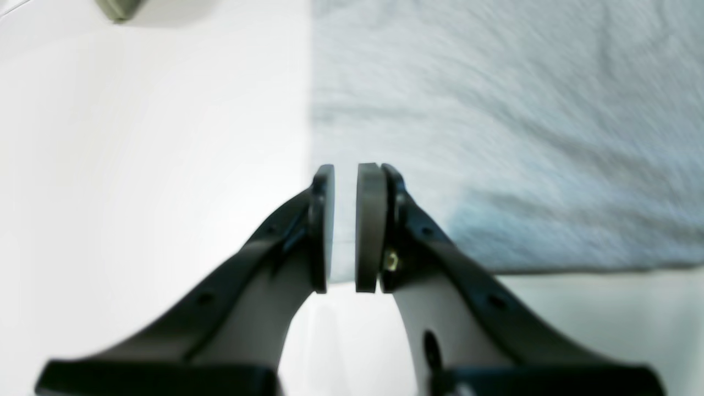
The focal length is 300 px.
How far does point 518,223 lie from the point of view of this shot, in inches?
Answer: Approx. 7.5in
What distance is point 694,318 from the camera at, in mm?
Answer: Approx. 159mm
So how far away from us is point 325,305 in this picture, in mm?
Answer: Approx. 182mm
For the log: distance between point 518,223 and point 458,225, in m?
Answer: Approx. 0.038m
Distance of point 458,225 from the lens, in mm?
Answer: Approx. 193mm
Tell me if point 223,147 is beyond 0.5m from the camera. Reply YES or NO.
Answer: NO
